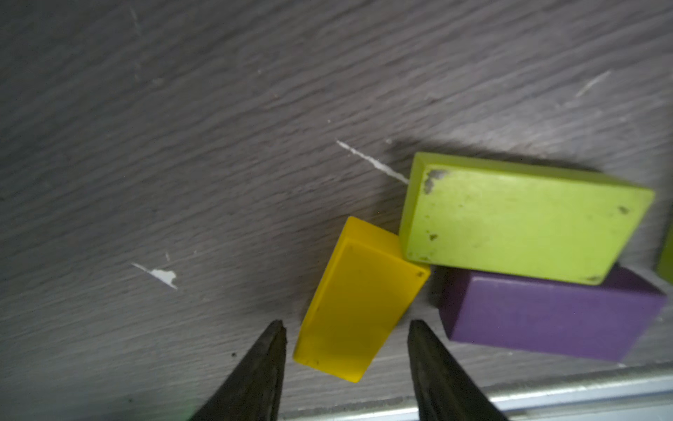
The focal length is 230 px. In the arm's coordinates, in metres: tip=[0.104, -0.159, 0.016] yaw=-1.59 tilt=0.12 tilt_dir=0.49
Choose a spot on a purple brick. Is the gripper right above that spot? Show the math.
Purple brick: pixel (549, 316)
Going straight down, the gripper lands at: (343, 335)
Error right in the picture ≈ 0.069 m
Error up in the picture ≈ 0.020 m
Picture right, in the arm's axes = (cos(yaw), sin(yaw)) = (cos(-1.59), sin(-1.59)) = (-0.019, -1.000)
Picture up, in the arm's axes = (-sin(yaw), cos(yaw)) = (1.000, -0.019)
Move = error right * picture right + error up * picture up = 0.069 * (-0.019, -1.000) + 0.020 * (1.000, -0.019) = (0.019, -0.069) m
New position = tip + move = (0.104, -0.159) + (0.019, -0.069) = (0.123, -0.228) m
Distance to move = sqrt(0.019^2 + (-0.069)^2) = 0.072 m
Lined up (within 0.02 m)? 0.072 >= 0.02, so no
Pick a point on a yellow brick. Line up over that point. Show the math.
Yellow brick: pixel (355, 302)
Going straight down, the gripper lands at: (343, 335)
Error right in the picture ≈ 0.005 m
Error up in the picture ≈ 0.021 m
Picture right, in the arm's axes = (cos(yaw), sin(yaw)) = (cos(-1.59), sin(-1.59)) = (-0.019, -1.000)
Picture up, in the arm's axes = (-sin(yaw), cos(yaw)) = (1.000, -0.019)
Move = error right * picture right + error up * picture up = 0.005 * (-0.019, -1.000) + 0.021 * (1.000, -0.019) = (0.021, -0.005) m
New position = tip + move = (0.104, -0.159) + (0.021, -0.005) = (0.125, -0.164) m
Distance to move = sqrt(0.021^2 + (-0.005)^2) = 0.022 m
Lined up to begin with (within 0.02 m)? 0.022 >= 0.02, so no
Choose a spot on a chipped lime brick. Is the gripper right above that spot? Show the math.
Chipped lime brick: pixel (517, 218)
Going straight down, the gripper lands at: (343, 335)
Error right in the picture ≈ 0.049 m
Error up in the picture ≈ 0.054 m
Picture right, in the arm's axes = (cos(yaw), sin(yaw)) = (cos(-1.59), sin(-1.59)) = (-0.019, -1.000)
Picture up, in the arm's axes = (-sin(yaw), cos(yaw)) = (1.000, -0.019)
Move = error right * picture right + error up * picture up = 0.049 * (-0.019, -1.000) + 0.054 * (1.000, -0.019) = (0.053, -0.050) m
New position = tip + move = (0.104, -0.159) + (0.053, -0.050) = (0.157, -0.209) m
Distance to move = sqrt(0.053^2 + (-0.050)^2) = 0.073 m
Lined up (within 0.02 m)? 0.073 >= 0.02, so no
